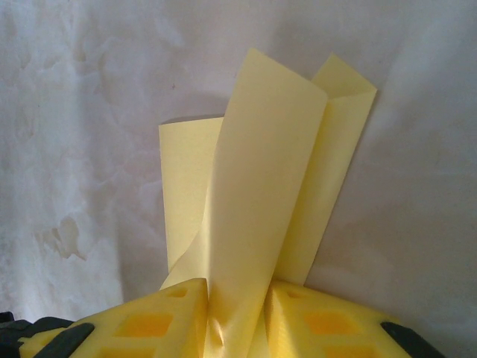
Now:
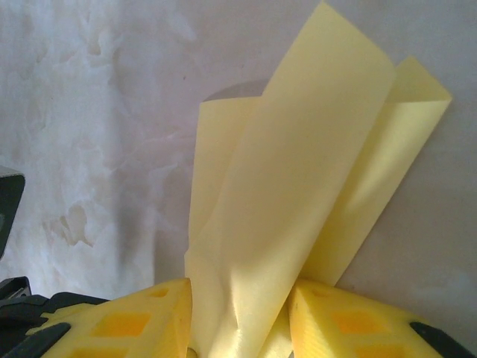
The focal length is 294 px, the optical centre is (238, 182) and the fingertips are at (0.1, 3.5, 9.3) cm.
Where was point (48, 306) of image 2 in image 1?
[28, 331]
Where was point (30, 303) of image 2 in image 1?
[12, 328]
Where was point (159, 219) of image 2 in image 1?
[151, 235]
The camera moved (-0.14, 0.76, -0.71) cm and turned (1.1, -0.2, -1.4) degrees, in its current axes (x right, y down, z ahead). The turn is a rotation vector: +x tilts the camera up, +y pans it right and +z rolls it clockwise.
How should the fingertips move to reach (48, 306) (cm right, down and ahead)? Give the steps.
Match in image 1: (28, 331)
Lens distortion: small
With the camera's turn undone = (28, 331) rotated by (-1.1, 0.2, 1.4) degrees = (24, 333)
Disparity in y = 333 - 306 = 27 px
Pixels from centre = 333 - 182 = 151 px
Depth = (focal length * move down - pixels from centre * move ahead) / disparity = (294 * 0.76 - 151 * (-0.71)) / 27 = (223.44 - (-107.21)) / 27 = 330.65 / 27 = 12.2 cm
Right of the camera = (x - centre x) * depth / focal length = (48 - 238) * 12.2 / 294 = -7.9 cm
Down from the camera = (y - centre y) * depth / focal length = (306 - 182) * 12.2 / 294 = 5.1 cm
From the fingertips = (right, down, depth) - fingertips = (-7.9, 5.1, 12.2) - (0.1, 3.5, 9.3) = (-8.0, 1.6, 2.9) cm
Between the fingers? no
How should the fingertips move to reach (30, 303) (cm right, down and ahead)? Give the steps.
Match in image 1: (12, 328)
Lens distortion: small
With the camera's turn undone = (12, 328) rotated by (-1.1, 0.2, 1.4) degrees = (8, 329)
Disparity in y = 329 - 303 = 26 px
Pixels from centre = 329 - 182 = 147 px
Depth = (focal length * move down - pixels from centre * move ahead) / disparity = (294 * 0.76 - 147 * (-0.71)) / 26 = (223.44 - (-104.37)) / 26 = 327.81 / 26 = 12.6 cm
Right of the camera ~ -9.1 cm
Down from the camera ~ 5.3 cm
From the fingertips = (right, down, depth) - fingertips = (-9.1, 5.3, 12.6) - (0.1, 3.5, 9.3) = (-9.2, 1.8, 3.3) cm
Between the fingers? no
